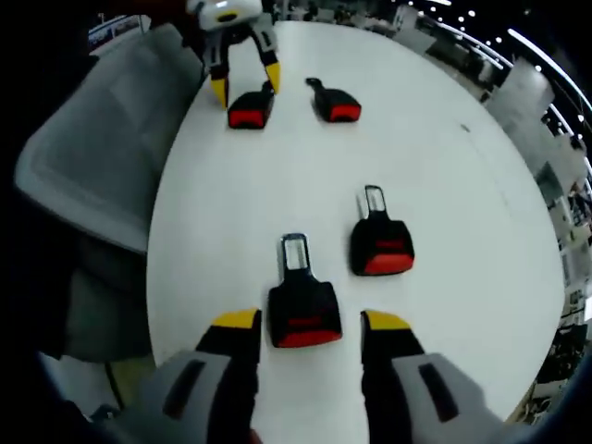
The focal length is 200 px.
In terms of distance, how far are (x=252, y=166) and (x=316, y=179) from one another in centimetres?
7.0

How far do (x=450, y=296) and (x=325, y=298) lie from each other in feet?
0.479

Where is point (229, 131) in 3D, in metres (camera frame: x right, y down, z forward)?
(-0.094, -0.123, 0.219)

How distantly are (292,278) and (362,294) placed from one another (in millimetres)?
62

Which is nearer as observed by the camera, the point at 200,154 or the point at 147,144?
the point at 200,154

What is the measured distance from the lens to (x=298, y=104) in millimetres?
255

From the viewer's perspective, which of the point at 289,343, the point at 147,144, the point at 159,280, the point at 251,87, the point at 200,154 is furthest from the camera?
the point at 147,144

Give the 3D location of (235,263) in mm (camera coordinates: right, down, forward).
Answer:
(-56, 31, 155)

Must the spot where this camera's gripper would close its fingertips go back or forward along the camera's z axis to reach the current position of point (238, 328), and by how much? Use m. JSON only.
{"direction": "back", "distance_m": 0.044}

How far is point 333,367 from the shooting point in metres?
0.126

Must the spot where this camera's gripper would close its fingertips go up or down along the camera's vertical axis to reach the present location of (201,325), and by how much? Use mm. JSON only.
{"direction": "down", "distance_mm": 19}

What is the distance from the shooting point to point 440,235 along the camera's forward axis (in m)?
0.183

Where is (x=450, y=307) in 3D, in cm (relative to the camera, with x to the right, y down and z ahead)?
(15.7, 8.6, 14.9)

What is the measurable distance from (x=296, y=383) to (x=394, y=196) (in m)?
0.205

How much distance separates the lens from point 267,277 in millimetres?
153

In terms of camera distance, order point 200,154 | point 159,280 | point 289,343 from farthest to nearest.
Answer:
point 200,154 > point 159,280 > point 289,343

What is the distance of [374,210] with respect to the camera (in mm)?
173

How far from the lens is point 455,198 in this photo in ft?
0.687

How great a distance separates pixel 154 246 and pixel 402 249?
0.227 metres

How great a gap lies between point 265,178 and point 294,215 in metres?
0.051

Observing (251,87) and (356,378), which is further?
(251,87)

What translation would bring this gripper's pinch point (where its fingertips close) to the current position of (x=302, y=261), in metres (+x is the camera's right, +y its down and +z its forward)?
(-0.004, -0.034, 0.032)

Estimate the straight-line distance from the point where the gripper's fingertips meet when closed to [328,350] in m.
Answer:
0.040

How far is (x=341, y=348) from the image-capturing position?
0.437 ft

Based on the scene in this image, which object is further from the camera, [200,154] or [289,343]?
[200,154]

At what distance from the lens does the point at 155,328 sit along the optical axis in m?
0.122

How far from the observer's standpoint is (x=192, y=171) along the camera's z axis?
190 mm
